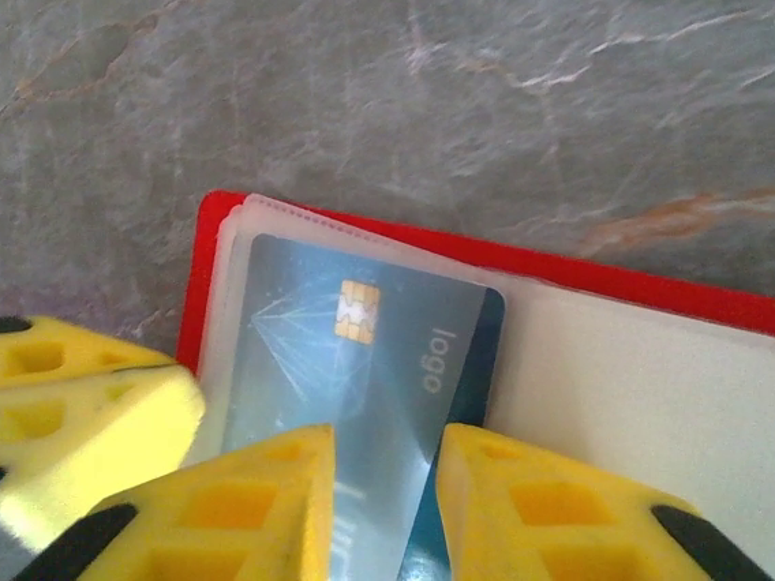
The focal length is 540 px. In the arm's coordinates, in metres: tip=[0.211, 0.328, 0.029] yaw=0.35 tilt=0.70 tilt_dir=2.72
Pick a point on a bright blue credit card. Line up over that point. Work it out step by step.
Bright blue credit card: pixel (373, 348)
Spot straight below the gripper: (433, 425)
Offset right in the image ≈ -0.015 m
Offset up in the image ≈ 0.014 m
Image right, in the arm's axes = (cos(yaw), sin(yaw)) = (cos(0.35), sin(0.35)) = (0.939, 0.343)
Image up, in the arm's axes = (-sin(yaw), cos(yaw)) = (-0.343, 0.939)
Move = offset right × image right + offset up × image up = -0.015 × (0.939, 0.343) + 0.014 × (-0.343, 0.939) = (-0.019, 0.008) m
Target = tip + move = (0.211, 0.328) + (-0.019, 0.008) = (0.192, 0.336) m
Length of the move = √((-0.019)² + 0.008²) = 0.021 m
Lined up before moving (within 0.02 m)? 0.021 ≥ 0.02, so no
